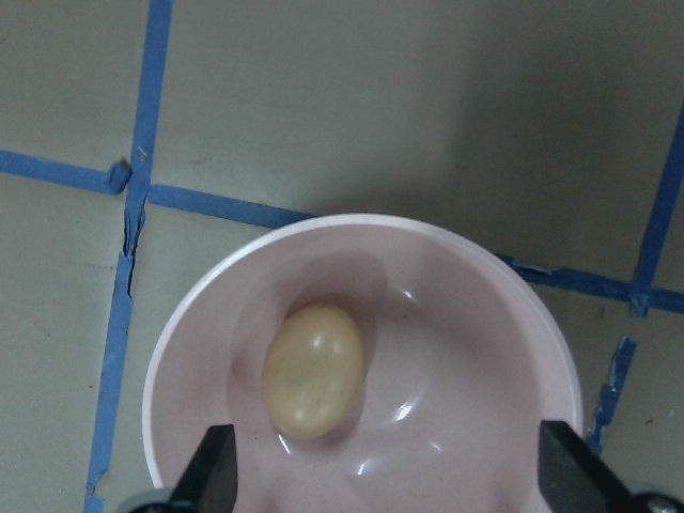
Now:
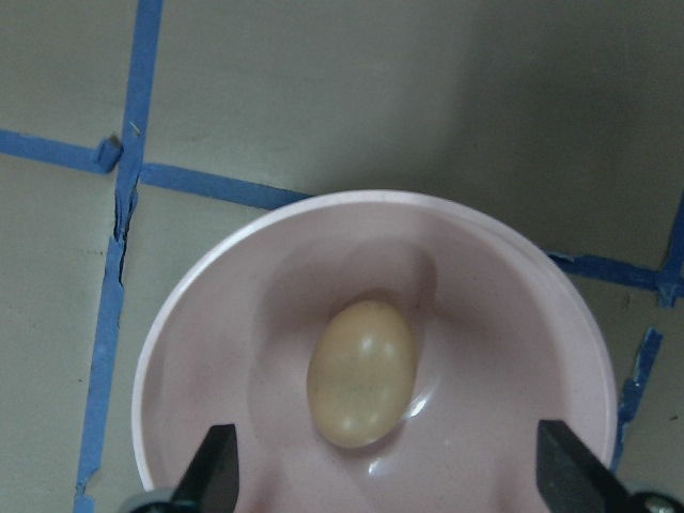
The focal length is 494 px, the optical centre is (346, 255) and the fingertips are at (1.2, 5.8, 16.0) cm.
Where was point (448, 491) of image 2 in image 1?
[435, 489]
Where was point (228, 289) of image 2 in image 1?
[229, 301]
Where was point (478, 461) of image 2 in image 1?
[462, 461]
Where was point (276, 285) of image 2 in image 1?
[273, 298]
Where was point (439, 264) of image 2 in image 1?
[423, 279]
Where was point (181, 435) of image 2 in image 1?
[186, 436]
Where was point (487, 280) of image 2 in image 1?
[467, 293]
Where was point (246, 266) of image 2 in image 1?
[245, 281]
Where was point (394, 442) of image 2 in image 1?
[384, 444]
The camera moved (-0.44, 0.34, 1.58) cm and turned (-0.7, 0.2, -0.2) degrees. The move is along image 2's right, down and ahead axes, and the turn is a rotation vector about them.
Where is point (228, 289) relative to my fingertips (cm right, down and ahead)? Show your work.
In image 1: (229, 301)
Lens distortion: small
Without the rotation = (229, 301) rotated by (0.7, -0.2, 0.2) degrees = (227, 295)
Disparity in y = 295 − 289 = 6 px, too small to triangulate
Depth ≈ 16.9 cm
Right of the camera = (x − centre x) × depth / focal length = (228 − 346) × 16.9 / 494 = -4.0 cm
Down from the camera = (y − centre y) × depth / focal length = (289 − 255) × 16.9 / 494 = 1.2 cm
From the fingertips = (right, down, depth) − fingertips = (-4.0, 1.2, 16.9) − (1.2, 5.8, 16.0) = (-5.2, -4.6, 0.9) cm
Between the fingers? no
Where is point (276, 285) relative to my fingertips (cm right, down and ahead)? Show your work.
In image 1: (273, 298)
Lens distortion: small
Without the rotation = (273, 298) rotated by (0.7, -0.2, 0.2) degrees = (271, 292)
Disparity in y = 292 − 285 = 7 px, too small to triangulate
Depth ≈ 19.6 cm
Right of the camera = (x − centre x) × depth / focal length = (276 − 346) × 19.6 / 494 = -2.8 cm
Down from the camera = (y − centre y) × depth / focal length = (285 − 255) × 19.6 / 494 = 1.2 cm
From the fingertips = (right, down, depth) − fingertips = (-2.8, 1.2, 19.6) − (1.2, 5.8, 16.0) = (-4.0, -4.6, 3.6) cm
Between the fingers? no
